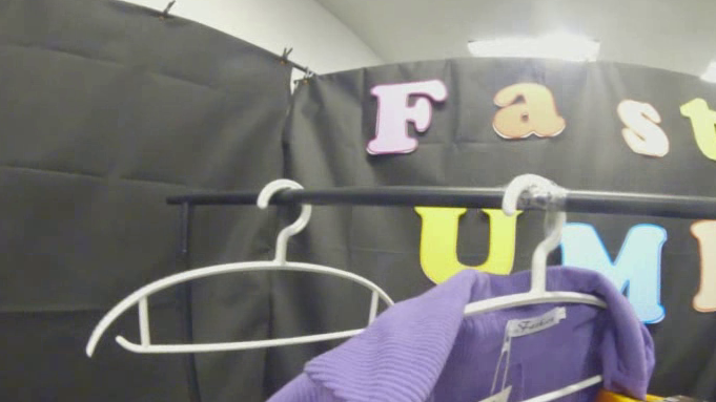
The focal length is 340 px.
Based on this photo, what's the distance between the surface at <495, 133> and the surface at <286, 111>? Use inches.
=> 36.0 inches
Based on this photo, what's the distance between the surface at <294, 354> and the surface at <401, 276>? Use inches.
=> 19.8 inches
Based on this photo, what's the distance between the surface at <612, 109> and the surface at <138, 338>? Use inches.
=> 70.5 inches
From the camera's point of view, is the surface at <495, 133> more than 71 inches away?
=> no
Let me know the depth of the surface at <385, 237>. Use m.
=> 1.132 meters
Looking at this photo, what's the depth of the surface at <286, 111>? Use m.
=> 1.478 meters
